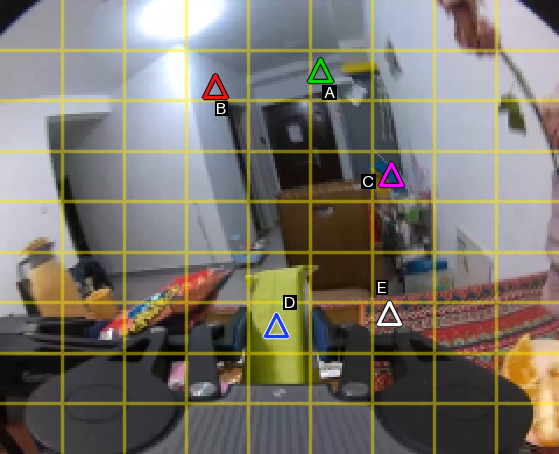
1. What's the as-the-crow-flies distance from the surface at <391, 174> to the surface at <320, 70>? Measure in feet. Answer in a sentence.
Taking depth into account, the surface at <391, 174> and the surface at <320, 70> are 9.5ft apart.
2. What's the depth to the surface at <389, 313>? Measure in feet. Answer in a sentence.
By my estimate, the surface at <389, 313> is 1.4ft from the camera.
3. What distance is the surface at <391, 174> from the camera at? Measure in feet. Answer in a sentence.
Looking through the camera, the surface at <391, 174> is about 7.0ft away.
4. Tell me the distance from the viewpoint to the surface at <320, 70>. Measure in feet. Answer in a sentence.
The surface at <320, 70> sits 12.0ft from the camera.
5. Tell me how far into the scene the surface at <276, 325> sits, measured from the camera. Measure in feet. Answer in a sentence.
The camera's distance to the surface at <276, 325> comes out to 0.4ft.
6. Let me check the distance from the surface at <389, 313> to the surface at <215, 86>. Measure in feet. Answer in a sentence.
The segment joining the surface at <389, 313> and the surface at <215, 86> has a length of 11.5ft.
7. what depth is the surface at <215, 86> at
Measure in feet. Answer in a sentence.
Along the camera's viewing axis, the surface at <215, 86> is 9.4ft out.
